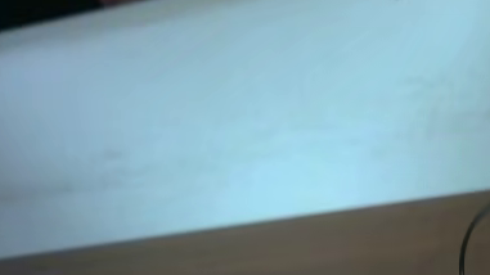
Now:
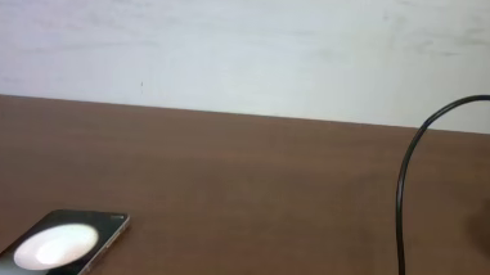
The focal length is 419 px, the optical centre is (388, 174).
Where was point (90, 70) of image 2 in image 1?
[202, 205]
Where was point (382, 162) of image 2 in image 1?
[446, 235]
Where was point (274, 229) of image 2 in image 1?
out of view
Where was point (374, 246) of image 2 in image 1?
out of view
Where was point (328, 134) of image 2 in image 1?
[396, 216]
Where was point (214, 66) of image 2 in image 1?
[293, 181]
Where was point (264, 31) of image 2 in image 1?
[327, 146]
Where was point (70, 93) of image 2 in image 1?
[190, 225]
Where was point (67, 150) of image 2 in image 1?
out of view
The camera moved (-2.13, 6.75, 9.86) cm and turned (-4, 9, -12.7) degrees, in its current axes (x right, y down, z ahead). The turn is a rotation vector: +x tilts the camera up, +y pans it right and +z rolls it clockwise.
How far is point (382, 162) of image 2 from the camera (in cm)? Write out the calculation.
Same point in image 1: (446, 235)
Lens distortion: small
With the camera's turn undone = (446, 235) rotated by (4, -9, 12.7) degrees = (369, 209)
Disparity in y = 209 − 162 = 47 px
Pixels from centre = 209 − 174 = 35 px
Depth = (focal length × move down − pixels from centre × move ahead) ÷ disparity = (419 × 6.75 − 35 × 9.86) ÷ 47 = (2828.25 − 345.1) ÷ 47 = 2483.15 ÷ 47 = 52.8 cm
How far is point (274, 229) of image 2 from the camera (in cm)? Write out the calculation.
Same point in image 1: out of view, so can't triangulate
Depth by eye ≈ 39.3 cm
